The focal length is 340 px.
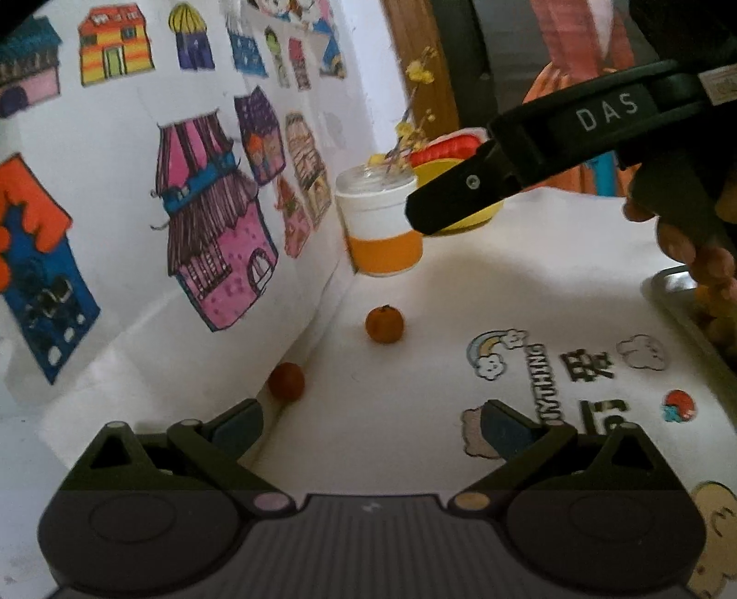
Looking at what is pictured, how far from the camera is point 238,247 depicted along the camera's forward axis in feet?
0.584

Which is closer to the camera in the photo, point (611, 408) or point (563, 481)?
point (563, 481)

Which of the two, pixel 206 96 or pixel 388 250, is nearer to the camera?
pixel 206 96

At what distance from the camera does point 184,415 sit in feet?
0.433

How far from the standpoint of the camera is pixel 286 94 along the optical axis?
234mm

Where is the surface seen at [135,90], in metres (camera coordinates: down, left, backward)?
(-0.102, 0.104, -0.098)

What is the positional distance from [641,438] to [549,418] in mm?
104

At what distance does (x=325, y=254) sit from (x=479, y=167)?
0.666ft

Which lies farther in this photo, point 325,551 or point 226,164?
point 226,164

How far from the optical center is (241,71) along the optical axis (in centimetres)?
16.4

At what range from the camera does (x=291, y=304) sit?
0.222m

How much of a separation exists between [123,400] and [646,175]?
0.237 metres

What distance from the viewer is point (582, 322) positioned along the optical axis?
22.8 cm

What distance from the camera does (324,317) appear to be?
0.292 metres

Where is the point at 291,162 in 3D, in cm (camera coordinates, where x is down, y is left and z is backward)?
(-12.0, 6.1, -23.7)

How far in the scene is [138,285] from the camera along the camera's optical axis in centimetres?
12.0

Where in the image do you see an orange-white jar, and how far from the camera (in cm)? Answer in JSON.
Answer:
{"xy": [385, 231], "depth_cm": 32.4}

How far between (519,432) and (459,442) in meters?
0.076
